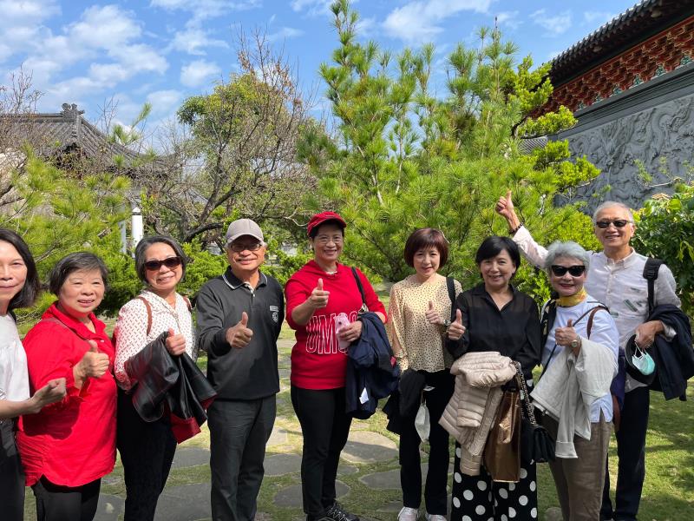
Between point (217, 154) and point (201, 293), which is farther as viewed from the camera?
point (217, 154)

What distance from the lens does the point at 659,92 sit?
28.8 ft

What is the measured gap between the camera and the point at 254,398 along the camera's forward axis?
234 cm

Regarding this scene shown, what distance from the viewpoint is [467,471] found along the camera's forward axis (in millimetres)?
2314

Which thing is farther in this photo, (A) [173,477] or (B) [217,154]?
(B) [217,154]

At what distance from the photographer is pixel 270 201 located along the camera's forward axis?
7.54 m

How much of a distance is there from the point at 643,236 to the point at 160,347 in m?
3.29

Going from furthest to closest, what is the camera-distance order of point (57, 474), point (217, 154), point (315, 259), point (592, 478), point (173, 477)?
1. point (217, 154)
2. point (173, 477)
3. point (315, 259)
4. point (592, 478)
5. point (57, 474)

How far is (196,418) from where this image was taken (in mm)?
2066

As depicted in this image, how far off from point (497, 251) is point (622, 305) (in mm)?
755

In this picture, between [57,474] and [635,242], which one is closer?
[57,474]

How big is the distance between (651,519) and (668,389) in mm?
825

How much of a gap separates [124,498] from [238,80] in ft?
25.8

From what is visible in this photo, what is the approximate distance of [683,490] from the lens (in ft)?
10.2

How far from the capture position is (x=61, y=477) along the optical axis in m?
1.79

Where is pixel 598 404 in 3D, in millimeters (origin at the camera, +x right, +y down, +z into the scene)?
(1070, 612, 2197)

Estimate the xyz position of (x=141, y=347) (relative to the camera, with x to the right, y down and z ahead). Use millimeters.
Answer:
(-801, 340, 2014)

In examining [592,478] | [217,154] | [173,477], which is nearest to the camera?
[592,478]

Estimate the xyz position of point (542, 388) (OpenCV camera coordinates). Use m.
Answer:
(0.85, 0.56, 2.24)

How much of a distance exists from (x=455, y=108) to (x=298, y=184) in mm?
3737

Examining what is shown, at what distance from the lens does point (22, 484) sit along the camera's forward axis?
5.74ft

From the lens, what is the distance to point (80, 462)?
1833 millimetres

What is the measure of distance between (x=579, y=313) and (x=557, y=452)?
61cm
